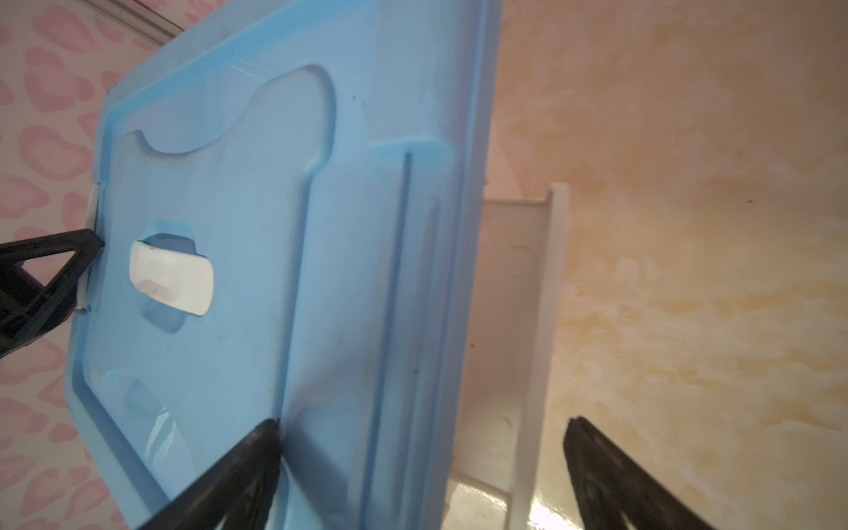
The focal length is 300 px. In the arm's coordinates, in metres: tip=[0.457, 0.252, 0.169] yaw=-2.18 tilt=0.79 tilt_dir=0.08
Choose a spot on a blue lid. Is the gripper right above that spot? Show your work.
Blue lid: at (293, 140)
Spot straight below the gripper: (418, 436)
Offset right in the picture ≈ -0.037 m
Offset up in the picture ≈ 0.093 m
Picture right, in the arm's axes = (cos(yaw), sin(yaw)) = (cos(-2.18), sin(-2.18)) = (-0.572, -0.820)
Picture up, in the arm's axes = (-sin(yaw), cos(yaw)) = (0.820, -0.572)
Move = offset right × picture right + offset up × picture up = -0.037 × (-0.572, -0.820) + 0.093 × (0.820, -0.572) = (0.097, -0.023) m
New position = tip + move = (0.457, 0.252) + (0.097, -0.023) = (0.554, 0.229) m
Length of the move = √(0.097² + (-0.023)²) = 0.100 m
Lined up (within 0.02 m)? 0.100 ≥ 0.02, so no
